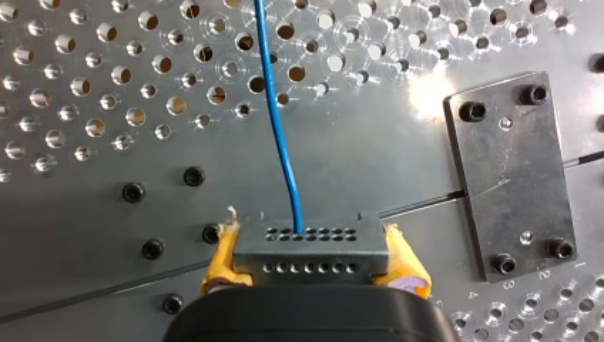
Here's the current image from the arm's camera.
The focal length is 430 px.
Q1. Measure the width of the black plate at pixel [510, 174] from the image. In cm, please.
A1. 5.1 cm.

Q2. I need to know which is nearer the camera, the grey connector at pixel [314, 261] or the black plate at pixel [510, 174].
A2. The grey connector.

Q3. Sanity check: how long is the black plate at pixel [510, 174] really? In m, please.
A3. 0.100 m.

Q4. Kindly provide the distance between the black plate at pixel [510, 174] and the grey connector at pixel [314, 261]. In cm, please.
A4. 14.6 cm.

